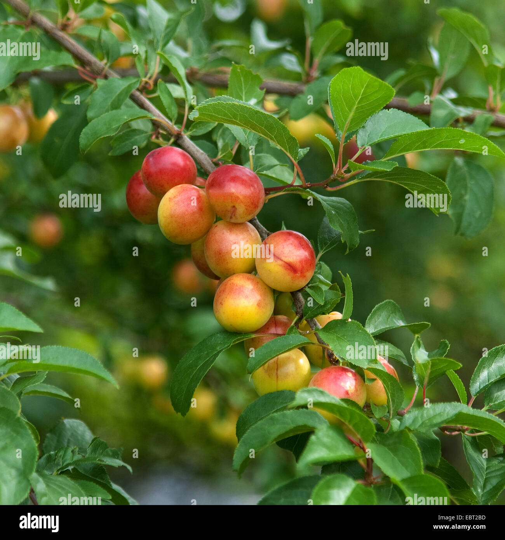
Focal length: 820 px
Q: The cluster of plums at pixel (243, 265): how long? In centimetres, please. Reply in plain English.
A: Maybe 17.4 cm.
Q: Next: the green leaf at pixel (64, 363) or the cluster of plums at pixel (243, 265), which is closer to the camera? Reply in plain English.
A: Closer: the green leaf
